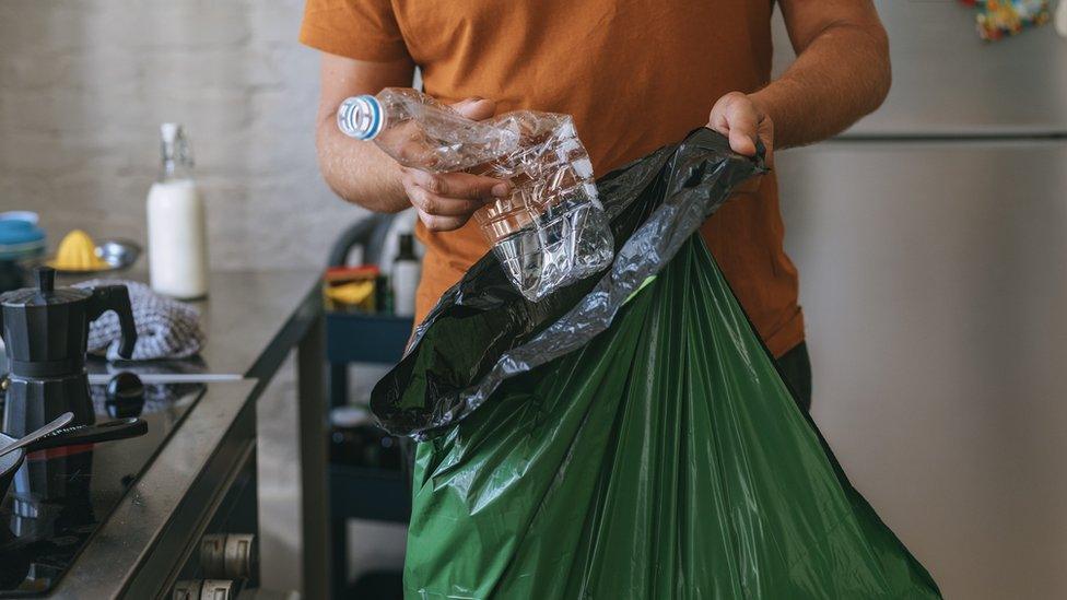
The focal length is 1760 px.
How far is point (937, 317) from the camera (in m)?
2.72
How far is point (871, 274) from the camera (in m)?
2.72
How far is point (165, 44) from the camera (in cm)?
329.8
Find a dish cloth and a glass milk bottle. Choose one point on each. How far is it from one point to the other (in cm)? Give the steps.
Dish cloth: at (150, 324), depth ≈ 227.5 cm
Glass milk bottle: at (176, 222), depth ≈ 261.3 cm
Gap across the image ≈ 15.0 cm
Depth gap = 261.3 - 227.5 = 33.8 cm
Straight-line distance = √(gap across the image² + depth gap²) = √(15.0² + 33.8²) = 37.0 cm
